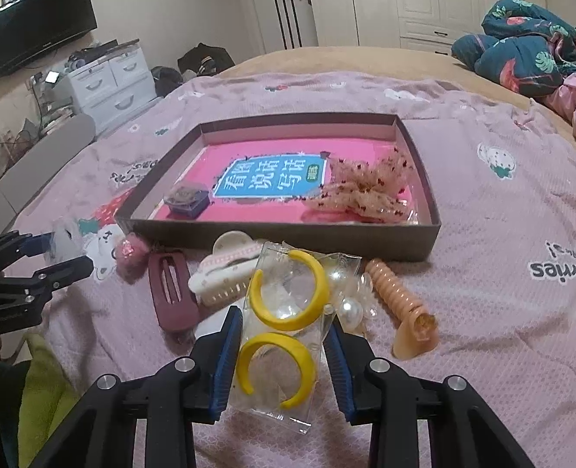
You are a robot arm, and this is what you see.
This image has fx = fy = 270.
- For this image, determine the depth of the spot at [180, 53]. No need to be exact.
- 1.83 m.
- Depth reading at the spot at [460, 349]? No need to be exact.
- 0.13 m.
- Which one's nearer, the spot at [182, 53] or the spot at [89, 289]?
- The spot at [89, 289].
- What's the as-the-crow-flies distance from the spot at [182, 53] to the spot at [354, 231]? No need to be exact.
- 2.52 m.
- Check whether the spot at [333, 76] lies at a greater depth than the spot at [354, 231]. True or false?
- True.
